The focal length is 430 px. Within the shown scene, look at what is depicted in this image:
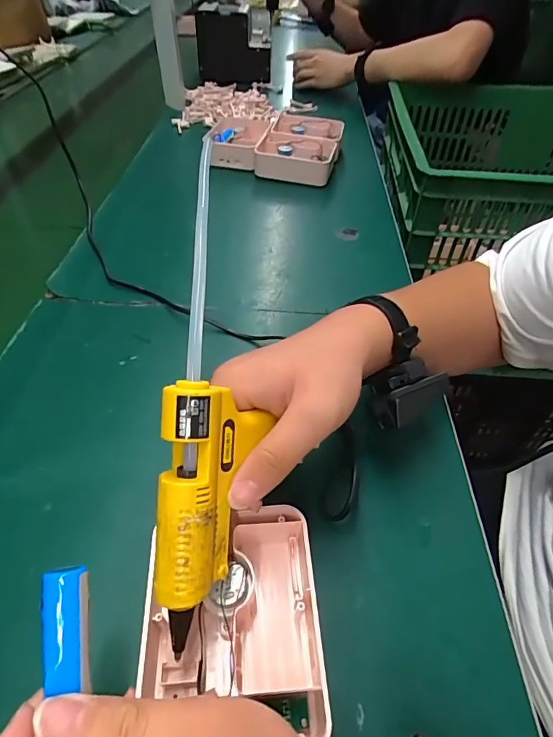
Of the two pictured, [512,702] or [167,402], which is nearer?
[167,402]

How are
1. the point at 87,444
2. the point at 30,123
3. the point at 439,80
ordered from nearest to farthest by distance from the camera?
the point at 87,444 < the point at 439,80 < the point at 30,123

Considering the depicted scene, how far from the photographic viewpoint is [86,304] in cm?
48.5

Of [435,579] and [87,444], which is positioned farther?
[87,444]

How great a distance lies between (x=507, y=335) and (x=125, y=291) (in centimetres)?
40.9

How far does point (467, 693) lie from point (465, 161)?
1052 millimetres

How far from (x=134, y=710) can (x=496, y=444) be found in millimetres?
1096

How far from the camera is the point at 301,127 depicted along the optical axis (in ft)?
2.562

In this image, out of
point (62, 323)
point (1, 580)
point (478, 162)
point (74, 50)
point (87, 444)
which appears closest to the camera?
point (1, 580)

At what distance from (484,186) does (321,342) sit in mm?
478

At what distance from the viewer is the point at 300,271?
0.553 meters

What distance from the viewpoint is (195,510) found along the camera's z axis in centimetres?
21.5

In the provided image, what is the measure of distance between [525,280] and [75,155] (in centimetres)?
90.2

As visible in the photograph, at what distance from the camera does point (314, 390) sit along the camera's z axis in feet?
0.806

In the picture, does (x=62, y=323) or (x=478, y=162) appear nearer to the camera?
(x=62, y=323)

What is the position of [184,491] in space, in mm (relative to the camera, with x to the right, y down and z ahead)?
(-46, 62, 214)

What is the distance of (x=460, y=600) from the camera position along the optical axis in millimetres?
298

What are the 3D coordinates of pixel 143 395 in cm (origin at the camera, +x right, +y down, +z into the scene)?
(-12.6, 2.5, 40.2)

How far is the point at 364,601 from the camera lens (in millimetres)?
291

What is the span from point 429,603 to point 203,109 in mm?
985

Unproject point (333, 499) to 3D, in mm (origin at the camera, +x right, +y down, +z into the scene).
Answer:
(45, 103, 333)

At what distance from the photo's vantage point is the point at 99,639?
0.906 feet

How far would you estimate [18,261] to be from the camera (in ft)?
2.462
